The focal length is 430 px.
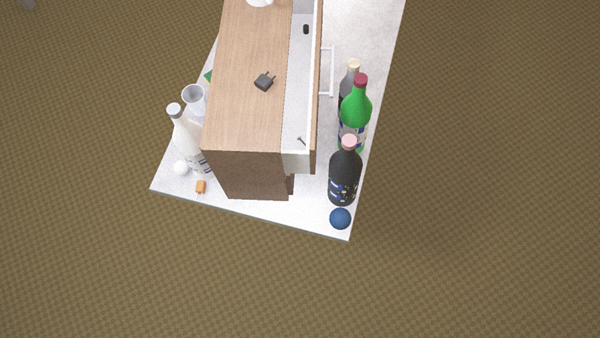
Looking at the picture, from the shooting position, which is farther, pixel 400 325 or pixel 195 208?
pixel 195 208

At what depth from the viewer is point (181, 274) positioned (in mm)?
1877

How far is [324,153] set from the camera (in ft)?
3.871

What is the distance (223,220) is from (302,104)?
1050mm

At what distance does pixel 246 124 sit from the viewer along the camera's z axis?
34.95 inches

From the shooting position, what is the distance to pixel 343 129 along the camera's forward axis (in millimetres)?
1070

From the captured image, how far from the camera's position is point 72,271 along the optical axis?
1.900m

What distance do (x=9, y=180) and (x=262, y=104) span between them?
1803 millimetres

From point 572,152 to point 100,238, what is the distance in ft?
7.391

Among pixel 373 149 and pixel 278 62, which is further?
pixel 373 149

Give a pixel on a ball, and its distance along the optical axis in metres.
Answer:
(180, 167), 1.137 metres

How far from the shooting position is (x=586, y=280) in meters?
1.802

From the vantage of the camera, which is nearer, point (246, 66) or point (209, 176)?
point (246, 66)

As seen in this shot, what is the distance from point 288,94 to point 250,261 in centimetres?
102.4

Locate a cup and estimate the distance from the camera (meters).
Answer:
(193, 96), 1.229 meters

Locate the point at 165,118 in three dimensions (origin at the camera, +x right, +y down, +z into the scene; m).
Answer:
(-0.692, -0.261, 2.205)

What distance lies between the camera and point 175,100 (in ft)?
7.374

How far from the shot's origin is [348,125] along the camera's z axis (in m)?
1.034

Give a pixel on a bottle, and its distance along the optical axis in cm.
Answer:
(344, 173), 93.3 cm

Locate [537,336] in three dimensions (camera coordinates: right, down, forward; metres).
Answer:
(0.955, 0.675, 1.721)
